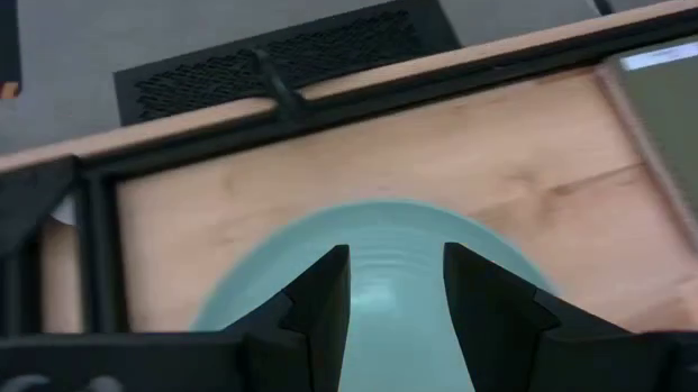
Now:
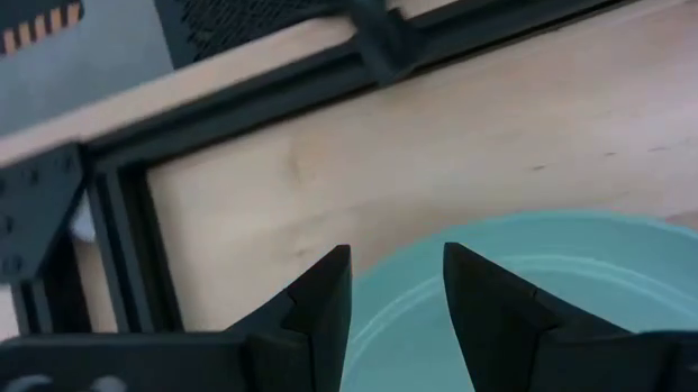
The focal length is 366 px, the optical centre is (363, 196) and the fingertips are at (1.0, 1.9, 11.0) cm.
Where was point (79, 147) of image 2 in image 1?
[74, 159]
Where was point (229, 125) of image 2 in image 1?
[184, 154]
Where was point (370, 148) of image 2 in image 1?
[280, 175]
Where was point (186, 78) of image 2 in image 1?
[151, 126]
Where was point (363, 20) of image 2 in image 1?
[281, 100]
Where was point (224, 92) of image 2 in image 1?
[183, 133]
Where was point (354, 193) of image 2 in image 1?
[269, 202]
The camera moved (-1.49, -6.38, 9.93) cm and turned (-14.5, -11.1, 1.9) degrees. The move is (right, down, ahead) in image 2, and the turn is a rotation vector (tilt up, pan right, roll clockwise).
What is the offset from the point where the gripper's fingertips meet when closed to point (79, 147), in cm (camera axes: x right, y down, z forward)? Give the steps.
Same point in image 1: (74, 159)
Lens distortion: small
With the camera's turn undone = (74, 159) rotated by (14.5, 11.1, -1.9) degrees = (161, 80)
Parallax in x = 161 - 79 = 82 px
Pixels from centre = 161 - 363 = -202 px
Depth = (focal length * move right - pixels from centre * move ahead) / parallax = (366 * (-1.49) - (-202) * 9.93) / 82 = (-545.34 - (-2005.86)) / 82 = 1460.52 / 82 = 17.8 cm
Right of the camera: about -14.0 cm
Down from the camera: about -2.4 cm
Offset = (right, down, depth) - fingertips = (-14.0, -2.4, 17.8) - (1.0, 1.9, 11.0) = (-15.0, -4.3, 6.8) cm
Would closing now pinch that exact spot? no
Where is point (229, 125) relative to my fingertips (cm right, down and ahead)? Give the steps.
Same point in image 1: (184, 154)
Lens distortion: small
With the camera's turn undone = (184, 154) rotated by (14.5, 11.1, -1.9) degrees = (255, 67)
Parallax in y = 67 - 125 = -58 px
Pixels from centre = 67 - 196 = -129 px
Depth = (focal length * move down - pixels from centre * move ahead) / parallax = (366 * (-6.38) - (-129) * 9.93) / (-58) = (-2335.08 - (-1280.97)) / (-58) = -1054.11 / (-58) = 18.2 cm
Right of the camera = (x - centre x) * depth / focal length = (229 - 363) * 18.2 / 366 = -6.7 cm
Down from the camera = (y - centre y) * depth / focal length = (125 - 196) * 18.2 / 366 = -3.5 cm
Offset = (right, down, depth) - fingertips = (-6.7, -3.5, 18.2) - (1.0, 1.9, 11.0) = (-7.7, -5.4, 7.2) cm
Would closing now pinch that exact spot? no
